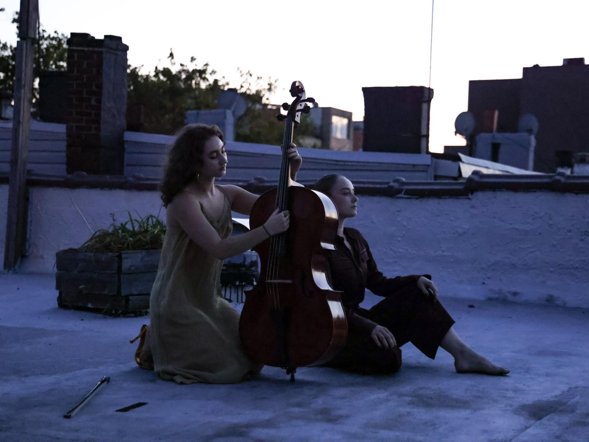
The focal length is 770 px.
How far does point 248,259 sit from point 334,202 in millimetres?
2440

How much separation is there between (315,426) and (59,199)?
772 cm

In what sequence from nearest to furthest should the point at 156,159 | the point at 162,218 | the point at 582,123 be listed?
the point at 162,218, the point at 156,159, the point at 582,123

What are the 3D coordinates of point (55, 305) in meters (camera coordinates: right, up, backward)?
(-2.20, -0.78, -7.07)

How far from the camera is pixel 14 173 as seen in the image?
9921 mm

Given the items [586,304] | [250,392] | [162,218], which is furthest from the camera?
[162,218]

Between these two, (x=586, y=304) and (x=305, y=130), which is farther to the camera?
(x=305, y=130)

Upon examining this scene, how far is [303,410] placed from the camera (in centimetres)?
347

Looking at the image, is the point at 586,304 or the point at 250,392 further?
the point at 586,304

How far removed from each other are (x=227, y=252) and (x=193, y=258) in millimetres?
377

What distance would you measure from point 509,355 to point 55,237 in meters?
6.83

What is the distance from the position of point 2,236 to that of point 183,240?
7004 mm

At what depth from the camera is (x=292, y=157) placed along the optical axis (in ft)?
13.0

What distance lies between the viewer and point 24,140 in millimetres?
9915

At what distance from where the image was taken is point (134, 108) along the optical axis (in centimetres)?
2634

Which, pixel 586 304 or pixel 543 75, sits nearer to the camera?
pixel 586 304

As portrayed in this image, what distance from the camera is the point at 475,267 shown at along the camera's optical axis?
8.18 metres

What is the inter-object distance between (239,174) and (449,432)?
1002 centimetres

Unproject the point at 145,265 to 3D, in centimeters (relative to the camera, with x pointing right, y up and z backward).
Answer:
(-125, -38, -650)

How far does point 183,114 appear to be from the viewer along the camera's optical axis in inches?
1380

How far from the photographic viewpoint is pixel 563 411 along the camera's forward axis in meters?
3.55

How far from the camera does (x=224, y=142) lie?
4287 mm

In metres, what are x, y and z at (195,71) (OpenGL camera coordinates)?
(-4.66, 7.04, -36.38)
